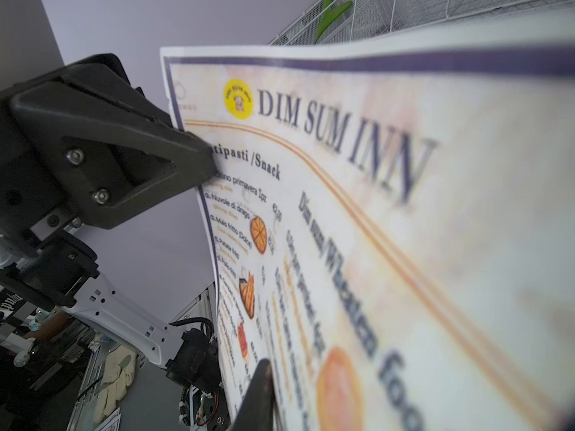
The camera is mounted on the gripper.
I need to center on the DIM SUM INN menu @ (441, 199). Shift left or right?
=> Right
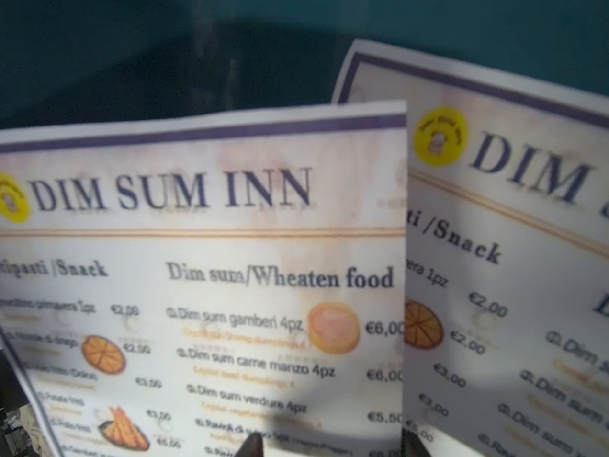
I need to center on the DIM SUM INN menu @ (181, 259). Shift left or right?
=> Left
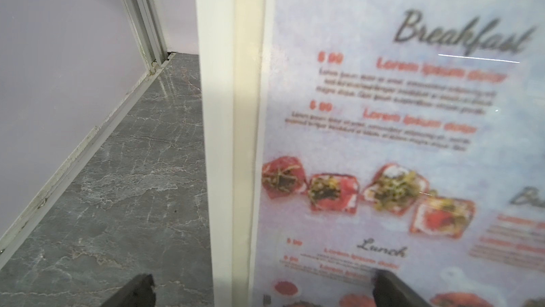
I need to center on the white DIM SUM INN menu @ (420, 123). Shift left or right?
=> Right
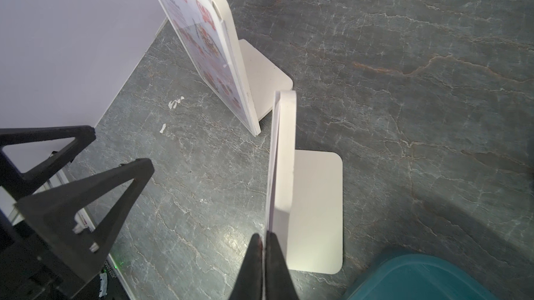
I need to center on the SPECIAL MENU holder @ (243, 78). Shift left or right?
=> Left
